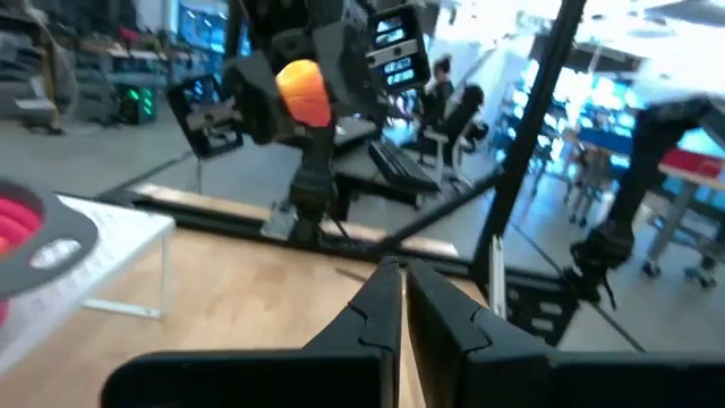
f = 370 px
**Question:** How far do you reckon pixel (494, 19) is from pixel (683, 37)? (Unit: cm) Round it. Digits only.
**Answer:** 194

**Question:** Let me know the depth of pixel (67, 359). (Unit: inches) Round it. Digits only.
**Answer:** 15

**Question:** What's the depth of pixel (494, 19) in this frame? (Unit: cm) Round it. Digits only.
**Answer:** 415

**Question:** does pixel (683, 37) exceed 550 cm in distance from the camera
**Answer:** no

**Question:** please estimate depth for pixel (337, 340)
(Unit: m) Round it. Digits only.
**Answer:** 0.06

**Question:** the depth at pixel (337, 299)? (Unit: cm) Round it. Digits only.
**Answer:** 59

